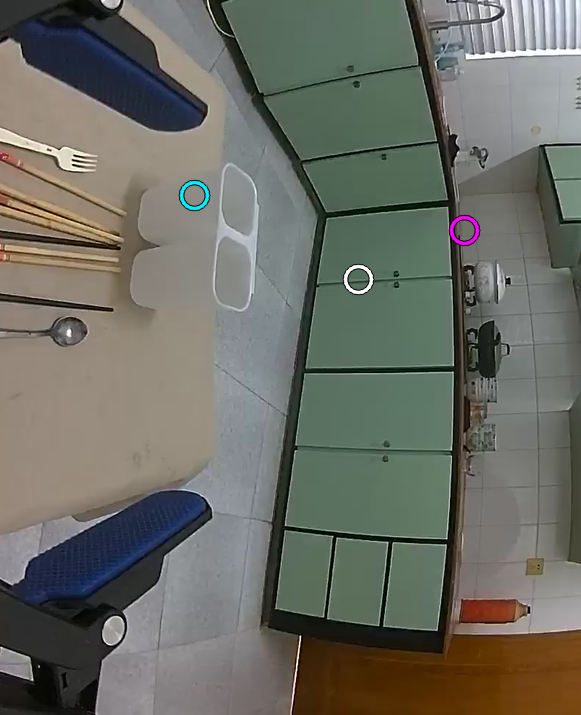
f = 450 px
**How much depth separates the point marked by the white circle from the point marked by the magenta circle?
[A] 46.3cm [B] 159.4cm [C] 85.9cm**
[A]

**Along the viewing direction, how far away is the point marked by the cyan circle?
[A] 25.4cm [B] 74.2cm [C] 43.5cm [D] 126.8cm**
[C]

